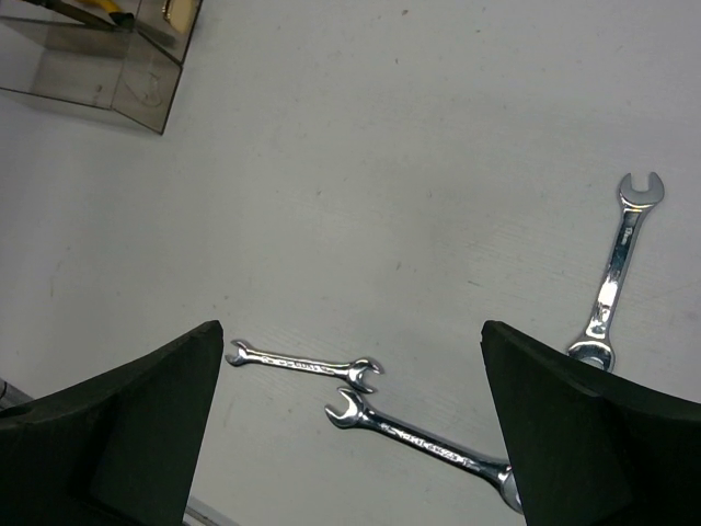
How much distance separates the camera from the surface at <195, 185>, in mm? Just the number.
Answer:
439
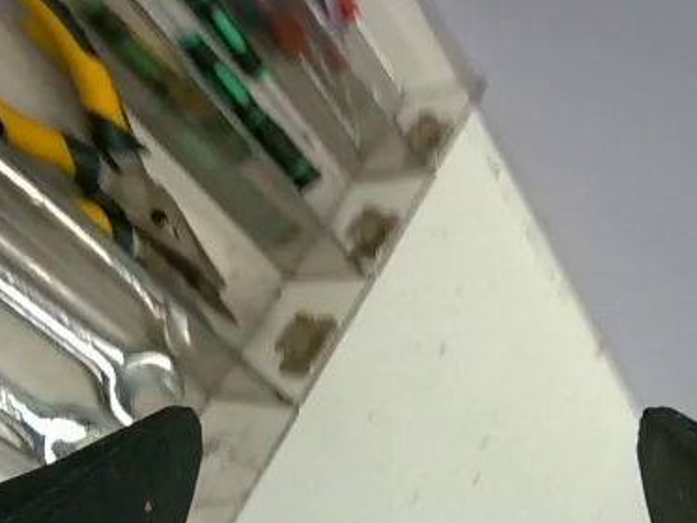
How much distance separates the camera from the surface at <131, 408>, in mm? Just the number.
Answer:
350
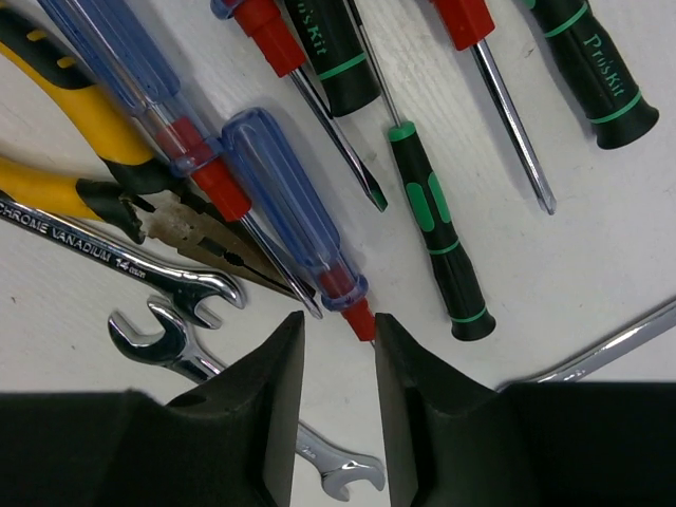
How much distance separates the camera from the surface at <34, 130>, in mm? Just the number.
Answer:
140
